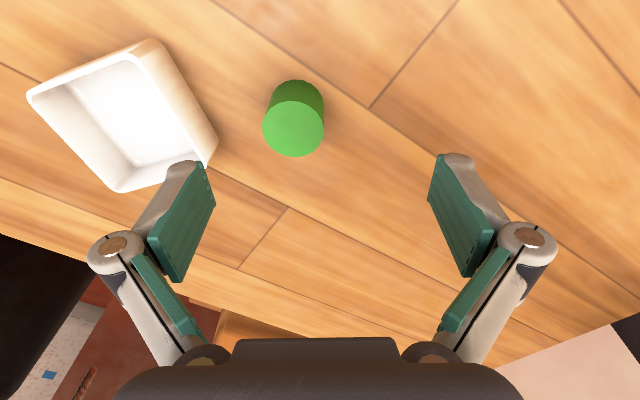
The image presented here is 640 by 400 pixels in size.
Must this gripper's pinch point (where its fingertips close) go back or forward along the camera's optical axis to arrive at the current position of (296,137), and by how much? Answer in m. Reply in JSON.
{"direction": "forward", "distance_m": 0.109}

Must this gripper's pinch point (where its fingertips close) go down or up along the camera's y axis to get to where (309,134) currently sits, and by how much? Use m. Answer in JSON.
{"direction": "up", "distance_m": 0.042}

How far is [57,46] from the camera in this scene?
24.7 cm

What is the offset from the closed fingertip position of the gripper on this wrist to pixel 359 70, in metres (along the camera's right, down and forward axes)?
(0.032, -0.097, 0.119)

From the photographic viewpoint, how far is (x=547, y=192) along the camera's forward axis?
333 millimetres

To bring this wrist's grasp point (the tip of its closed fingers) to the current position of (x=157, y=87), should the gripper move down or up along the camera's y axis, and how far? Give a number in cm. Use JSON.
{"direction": "up", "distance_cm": 7.1}

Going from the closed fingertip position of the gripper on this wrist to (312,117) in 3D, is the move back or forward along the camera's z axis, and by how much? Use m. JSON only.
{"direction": "forward", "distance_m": 0.098}

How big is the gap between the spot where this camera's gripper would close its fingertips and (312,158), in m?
0.177

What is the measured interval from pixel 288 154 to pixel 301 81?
62 millimetres

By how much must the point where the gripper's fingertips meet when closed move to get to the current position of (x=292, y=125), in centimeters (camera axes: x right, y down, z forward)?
(-2.1, -4.8, 10.2)

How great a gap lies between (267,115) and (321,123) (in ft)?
0.134

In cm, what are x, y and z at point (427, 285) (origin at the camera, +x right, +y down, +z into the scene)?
(15.3, 12.2, 44.4)

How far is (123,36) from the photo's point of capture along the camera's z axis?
24.1cm

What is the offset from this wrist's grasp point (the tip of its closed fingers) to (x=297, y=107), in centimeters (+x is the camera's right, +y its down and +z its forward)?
(-1.6, -5.9, 9.3)

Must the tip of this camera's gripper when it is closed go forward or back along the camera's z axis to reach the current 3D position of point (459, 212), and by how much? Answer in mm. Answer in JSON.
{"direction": "back", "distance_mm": 27}

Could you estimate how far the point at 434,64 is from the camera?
0.251 m

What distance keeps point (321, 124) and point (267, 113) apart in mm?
41

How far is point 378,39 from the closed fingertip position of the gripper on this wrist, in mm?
161

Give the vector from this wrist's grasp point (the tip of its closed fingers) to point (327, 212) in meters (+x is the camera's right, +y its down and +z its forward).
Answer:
(0.009, 0.023, 0.220)

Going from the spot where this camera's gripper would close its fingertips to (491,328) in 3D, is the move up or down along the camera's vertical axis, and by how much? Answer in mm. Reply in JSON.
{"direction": "down", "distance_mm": 41}
